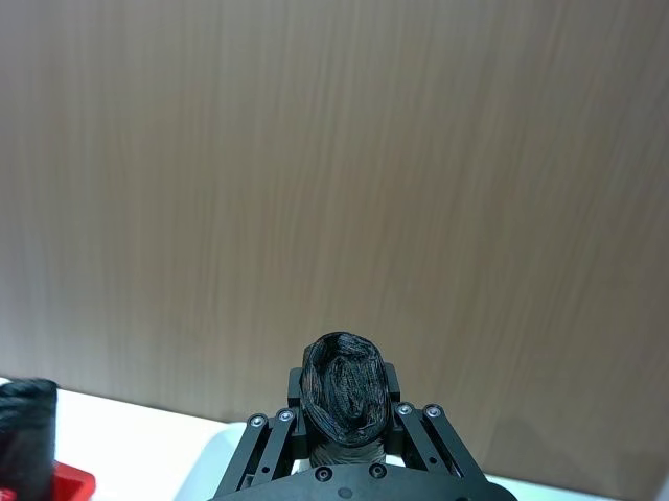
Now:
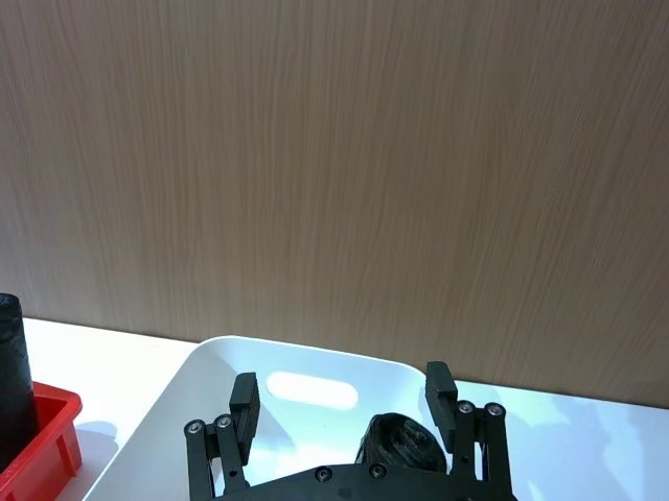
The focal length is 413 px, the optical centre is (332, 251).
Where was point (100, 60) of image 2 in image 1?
[144, 165]
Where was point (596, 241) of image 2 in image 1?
[571, 344]
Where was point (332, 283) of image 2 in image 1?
hidden
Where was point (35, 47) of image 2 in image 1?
[88, 151]
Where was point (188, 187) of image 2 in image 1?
[208, 275]
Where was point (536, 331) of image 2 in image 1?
[519, 422]
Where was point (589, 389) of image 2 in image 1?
[569, 481]
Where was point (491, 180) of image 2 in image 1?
[479, 286]
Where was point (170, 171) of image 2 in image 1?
[193, 261]
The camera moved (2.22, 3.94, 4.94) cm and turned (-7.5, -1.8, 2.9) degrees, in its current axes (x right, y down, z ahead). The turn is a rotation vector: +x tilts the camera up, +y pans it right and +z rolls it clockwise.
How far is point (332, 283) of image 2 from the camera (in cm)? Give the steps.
Same point in image 1: hidden, so can't triangulate
Depth by eye ≈ 45.7 cm
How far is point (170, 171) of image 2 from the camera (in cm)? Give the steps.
Same point in image 1: (193, 261)
Lens distortion: small
Corrected for the turn = (193, 261) rotated by (7.5, 1.8, -2.9) degrees = (206, 214)
Disparity in y = 214 − 171 = 43 px
Pixels from centre = 214 − 251 = -37 px
Depth = (focal length × move down − pixels from centre × move ahead) / disparity = (413 × 3.94 − (-37) × 4.94) / 43 = (1627.22 − (-182.78)) / 43 = 1810 / 43 = 42.1 cm
